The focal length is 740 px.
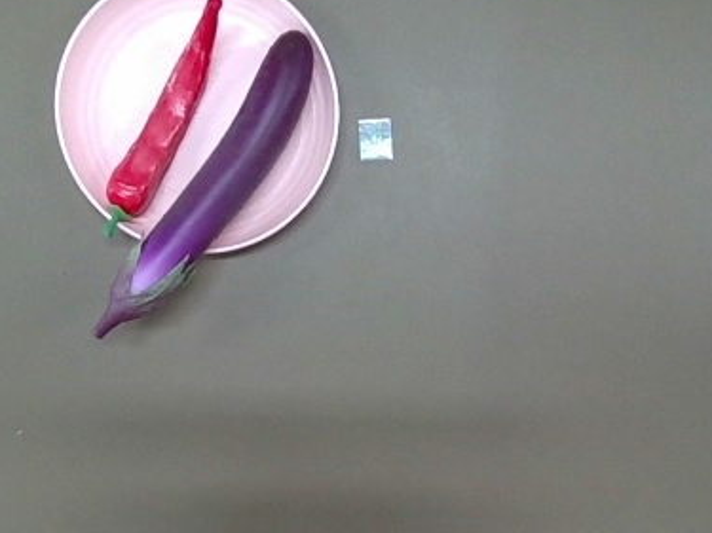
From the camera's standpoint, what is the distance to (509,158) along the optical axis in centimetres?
56.2

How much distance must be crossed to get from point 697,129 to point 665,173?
0.133 feet

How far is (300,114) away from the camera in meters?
0.552

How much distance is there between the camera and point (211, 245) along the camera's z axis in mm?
539

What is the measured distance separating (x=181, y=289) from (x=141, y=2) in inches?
8.05

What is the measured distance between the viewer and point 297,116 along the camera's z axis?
53.3 cm

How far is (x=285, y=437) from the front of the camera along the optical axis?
1.833 feet

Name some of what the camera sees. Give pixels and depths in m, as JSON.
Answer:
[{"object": "small pale scrap", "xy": [376, 137], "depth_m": 0.560}, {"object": "pink plate", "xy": [95, 91], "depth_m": 0.543}, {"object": "purple eggplant", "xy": [221, 165], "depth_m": 0.514}]

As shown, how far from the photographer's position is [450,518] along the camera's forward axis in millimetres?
563

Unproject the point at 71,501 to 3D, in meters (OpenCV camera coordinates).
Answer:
(-0.220, 0.182, 0.553)

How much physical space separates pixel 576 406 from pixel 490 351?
8.2 cm

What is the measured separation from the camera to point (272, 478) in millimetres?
558

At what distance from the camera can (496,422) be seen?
0.564 meters

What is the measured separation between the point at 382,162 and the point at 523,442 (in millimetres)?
242

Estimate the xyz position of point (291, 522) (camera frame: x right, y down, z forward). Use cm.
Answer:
(-5.1, 20.0, 55.9)
